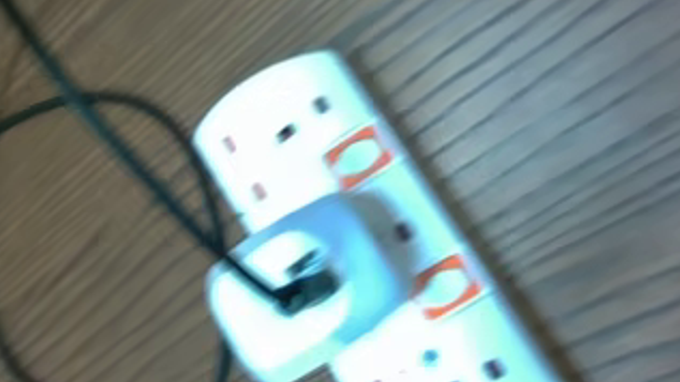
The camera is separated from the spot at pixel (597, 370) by 251 mm.
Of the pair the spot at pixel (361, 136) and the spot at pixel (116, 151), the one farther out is the spot at pixel (116, 151).
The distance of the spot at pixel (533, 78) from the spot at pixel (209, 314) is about 167 mm.
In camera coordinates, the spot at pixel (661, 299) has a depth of 242 mm.
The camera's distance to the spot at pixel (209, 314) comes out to 312 mm.
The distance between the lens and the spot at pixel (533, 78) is 253 mm.
